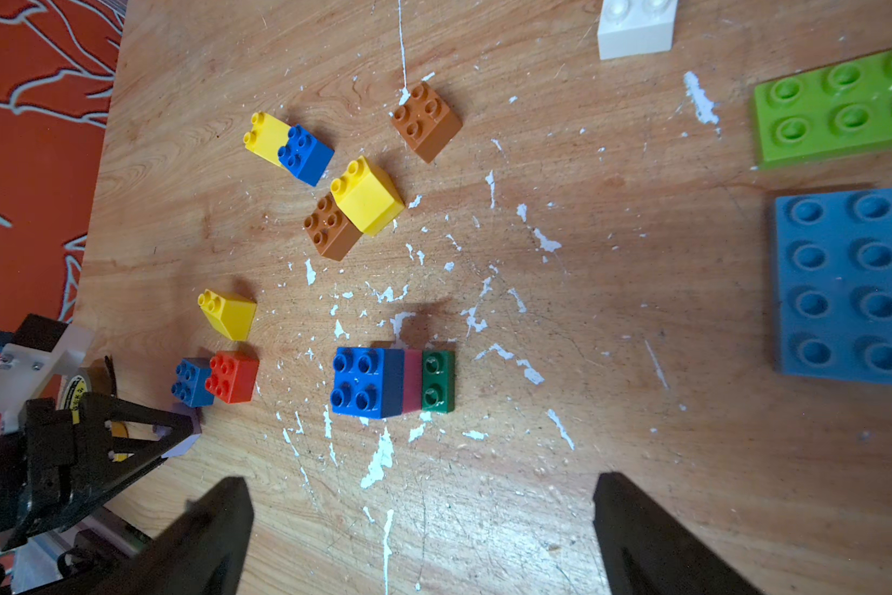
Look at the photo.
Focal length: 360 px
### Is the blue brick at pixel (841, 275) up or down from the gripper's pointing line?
Move up.

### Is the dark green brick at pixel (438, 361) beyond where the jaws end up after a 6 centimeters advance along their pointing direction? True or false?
true

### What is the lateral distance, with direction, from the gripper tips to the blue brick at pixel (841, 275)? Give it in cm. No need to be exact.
Approximately 15 centimeters to the right.

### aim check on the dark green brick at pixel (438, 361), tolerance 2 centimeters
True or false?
false

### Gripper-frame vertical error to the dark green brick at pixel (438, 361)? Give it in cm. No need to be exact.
Shift 4 centimeters down.

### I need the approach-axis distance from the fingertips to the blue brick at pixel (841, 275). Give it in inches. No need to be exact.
About 2 inches, forward only.

